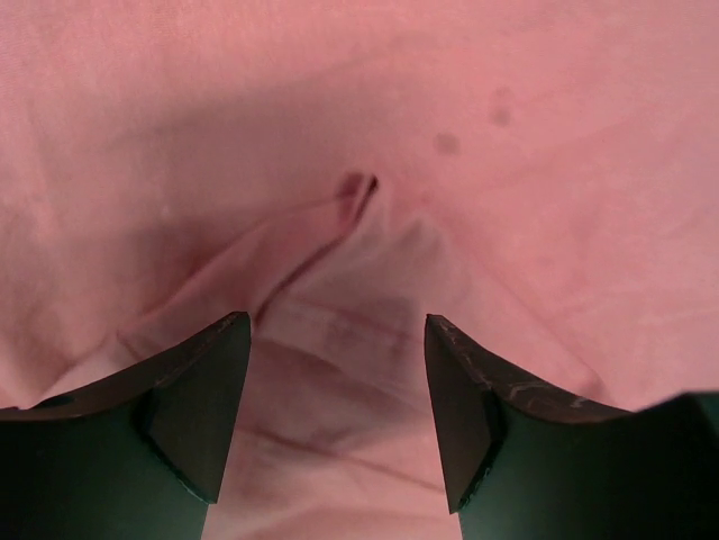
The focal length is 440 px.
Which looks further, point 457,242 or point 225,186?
point 457,242

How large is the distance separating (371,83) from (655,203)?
0.128 metres

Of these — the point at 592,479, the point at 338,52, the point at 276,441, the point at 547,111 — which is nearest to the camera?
the point at 592,479

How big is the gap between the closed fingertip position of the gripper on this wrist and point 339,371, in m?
0.033

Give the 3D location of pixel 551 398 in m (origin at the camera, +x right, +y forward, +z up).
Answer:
(0.035, 0.077, -0.022)

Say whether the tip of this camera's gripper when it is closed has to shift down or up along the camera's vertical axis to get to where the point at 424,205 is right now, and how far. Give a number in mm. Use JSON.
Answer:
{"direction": "up", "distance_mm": 42}

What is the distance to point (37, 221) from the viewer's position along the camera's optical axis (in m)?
0.137

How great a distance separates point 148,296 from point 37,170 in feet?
0.165

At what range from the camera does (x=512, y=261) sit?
174mm

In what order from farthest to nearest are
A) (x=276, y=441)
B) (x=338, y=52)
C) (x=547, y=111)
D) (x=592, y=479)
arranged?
(x=276, y=441) → (x=547, y=111) → (x=338, y=52) → (x=592, y=479)

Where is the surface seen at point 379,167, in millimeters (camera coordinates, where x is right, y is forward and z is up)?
(10, 151, 37)

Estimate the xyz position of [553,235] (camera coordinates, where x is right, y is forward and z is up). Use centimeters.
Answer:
(8.0, 17.4, 1.5)

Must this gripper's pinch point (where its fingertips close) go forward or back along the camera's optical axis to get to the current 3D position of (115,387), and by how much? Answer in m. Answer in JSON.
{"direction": "back", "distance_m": 0.065}

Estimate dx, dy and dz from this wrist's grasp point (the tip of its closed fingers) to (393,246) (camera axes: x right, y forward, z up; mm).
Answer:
(21, 13, 27)

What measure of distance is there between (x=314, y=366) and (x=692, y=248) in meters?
0.171

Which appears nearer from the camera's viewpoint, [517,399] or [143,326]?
[517,399]

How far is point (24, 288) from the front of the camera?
0.143 meters

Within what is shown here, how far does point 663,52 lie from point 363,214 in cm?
12.3

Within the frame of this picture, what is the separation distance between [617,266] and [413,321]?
3.59 inches

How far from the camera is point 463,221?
164 millimetres

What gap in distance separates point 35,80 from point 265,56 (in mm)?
65

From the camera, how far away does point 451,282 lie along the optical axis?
0.563 ft

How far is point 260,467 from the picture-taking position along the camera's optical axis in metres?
0.184

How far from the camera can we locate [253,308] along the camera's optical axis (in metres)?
0.157

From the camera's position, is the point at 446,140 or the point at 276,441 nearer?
the point at 446,140

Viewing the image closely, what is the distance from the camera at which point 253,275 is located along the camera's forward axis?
0.153 metres

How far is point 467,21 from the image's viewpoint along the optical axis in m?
0.140
